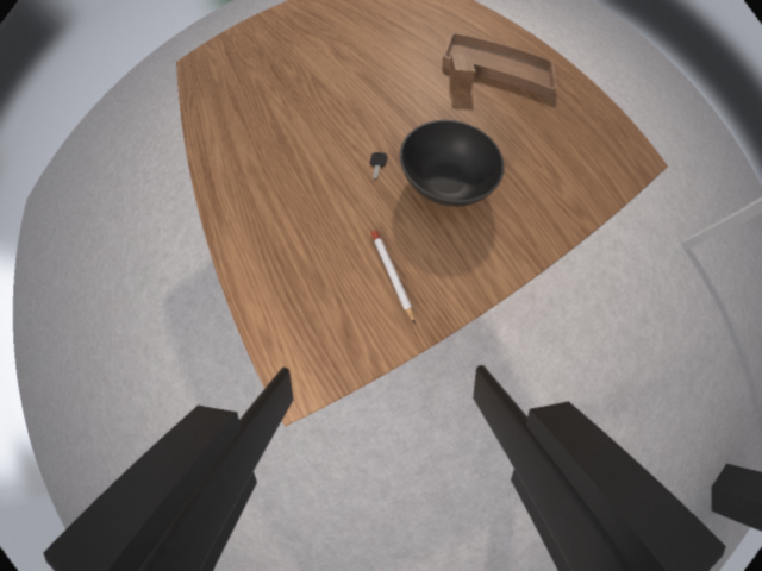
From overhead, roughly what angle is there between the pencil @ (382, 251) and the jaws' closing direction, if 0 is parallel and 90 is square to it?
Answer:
around 68 degrees
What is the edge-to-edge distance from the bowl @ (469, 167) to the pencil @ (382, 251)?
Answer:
around 7 cm
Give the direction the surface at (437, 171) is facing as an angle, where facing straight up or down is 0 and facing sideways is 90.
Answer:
around 1 degree
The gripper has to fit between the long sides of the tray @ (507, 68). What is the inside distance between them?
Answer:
around 10 cm
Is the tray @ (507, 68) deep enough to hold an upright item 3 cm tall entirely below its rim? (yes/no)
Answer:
no
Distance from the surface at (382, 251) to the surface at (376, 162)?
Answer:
around 13 cm
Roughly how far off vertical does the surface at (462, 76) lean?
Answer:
around 2 degrees
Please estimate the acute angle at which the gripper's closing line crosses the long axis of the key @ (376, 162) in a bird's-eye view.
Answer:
around 79 degrees
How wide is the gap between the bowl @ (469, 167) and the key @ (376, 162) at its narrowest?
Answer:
around 4 cm
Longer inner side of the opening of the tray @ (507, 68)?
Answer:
around 20 cm
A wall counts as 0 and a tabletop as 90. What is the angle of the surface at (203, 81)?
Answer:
around 90 degrees
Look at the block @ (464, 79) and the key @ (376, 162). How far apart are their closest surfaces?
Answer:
around 18 cm
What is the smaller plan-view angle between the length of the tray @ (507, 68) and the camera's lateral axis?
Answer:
around 18 degrees
